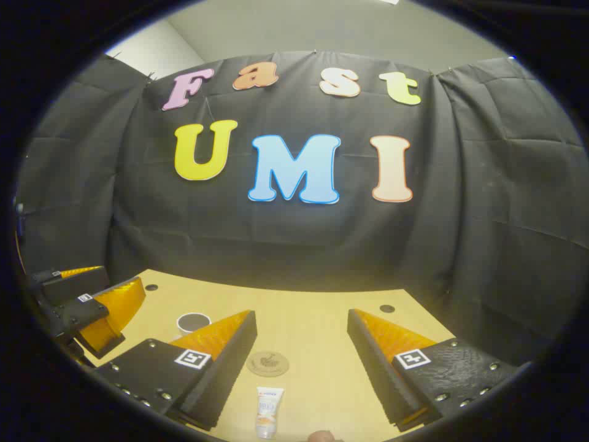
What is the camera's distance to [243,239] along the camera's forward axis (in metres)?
0.69

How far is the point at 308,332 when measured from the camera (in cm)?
44.4

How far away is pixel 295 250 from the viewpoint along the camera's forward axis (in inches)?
27.03

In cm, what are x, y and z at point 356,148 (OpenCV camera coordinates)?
(22.2, -29.9, 65.1)

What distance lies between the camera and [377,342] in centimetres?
8.4

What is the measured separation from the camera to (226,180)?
687 mm

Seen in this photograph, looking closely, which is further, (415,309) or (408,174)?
(408,174)

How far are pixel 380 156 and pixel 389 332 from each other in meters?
0.70

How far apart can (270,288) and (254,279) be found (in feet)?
0.24

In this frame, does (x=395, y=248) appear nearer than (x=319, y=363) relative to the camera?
No

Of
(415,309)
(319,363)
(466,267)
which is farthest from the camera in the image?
(466,267)

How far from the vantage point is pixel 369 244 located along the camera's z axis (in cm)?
66.2

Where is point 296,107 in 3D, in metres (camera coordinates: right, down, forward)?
(-0.001, -0.498, 0.653)

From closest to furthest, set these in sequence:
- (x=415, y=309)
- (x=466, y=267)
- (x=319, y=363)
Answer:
(x=319, y=363) < (x=415, y=309) < (x=466, y=267)

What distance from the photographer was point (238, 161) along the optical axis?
681 mm

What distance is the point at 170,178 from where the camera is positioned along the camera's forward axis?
2.259 feet

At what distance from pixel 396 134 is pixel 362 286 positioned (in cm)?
68.5

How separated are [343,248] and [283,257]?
0.22 m

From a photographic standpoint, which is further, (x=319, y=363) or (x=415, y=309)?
(x=415, y=309)

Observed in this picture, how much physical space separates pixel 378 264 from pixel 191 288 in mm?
700

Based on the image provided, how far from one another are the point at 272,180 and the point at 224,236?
289 mm

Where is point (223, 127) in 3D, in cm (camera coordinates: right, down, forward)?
(-28.9, -42.1, 67.1)

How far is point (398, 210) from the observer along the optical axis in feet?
2.13
